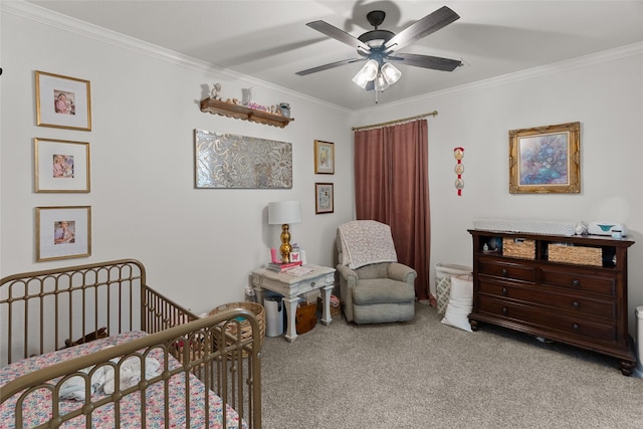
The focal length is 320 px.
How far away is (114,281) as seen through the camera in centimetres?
236

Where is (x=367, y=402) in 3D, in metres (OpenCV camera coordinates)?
(0.30, 1.25, 2.14)

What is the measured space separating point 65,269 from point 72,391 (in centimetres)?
93

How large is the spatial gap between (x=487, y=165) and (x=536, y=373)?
6.80 feet

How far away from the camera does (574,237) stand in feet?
8.68

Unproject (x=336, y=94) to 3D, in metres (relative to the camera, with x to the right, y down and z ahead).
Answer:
(0.18, -1.45, 3.91)

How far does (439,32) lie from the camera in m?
2.43

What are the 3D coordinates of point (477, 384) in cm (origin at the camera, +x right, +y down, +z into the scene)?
(112, 122, 232)

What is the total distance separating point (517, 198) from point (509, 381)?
1831 mm

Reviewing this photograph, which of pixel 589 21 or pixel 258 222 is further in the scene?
pixel 258 222

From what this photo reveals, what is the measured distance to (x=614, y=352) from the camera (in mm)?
2447

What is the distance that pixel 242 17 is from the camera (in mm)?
2221

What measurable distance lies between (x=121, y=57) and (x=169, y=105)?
46cm

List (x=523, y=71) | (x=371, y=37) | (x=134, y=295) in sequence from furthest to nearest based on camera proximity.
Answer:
(x=523, y=71)
(x=134, y=295)
(x=371, y=37)

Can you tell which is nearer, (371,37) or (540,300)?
(371,37)

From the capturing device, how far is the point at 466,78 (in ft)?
11.2

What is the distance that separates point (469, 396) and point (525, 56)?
9.38 feet

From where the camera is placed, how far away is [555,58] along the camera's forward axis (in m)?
2.95

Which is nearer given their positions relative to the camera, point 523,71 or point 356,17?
point 356,17

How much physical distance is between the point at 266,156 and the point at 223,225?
2.93 feet

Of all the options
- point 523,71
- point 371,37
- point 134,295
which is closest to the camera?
point 371,37

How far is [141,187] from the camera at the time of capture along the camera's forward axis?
2.61 m

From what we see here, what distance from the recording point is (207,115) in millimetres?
3033
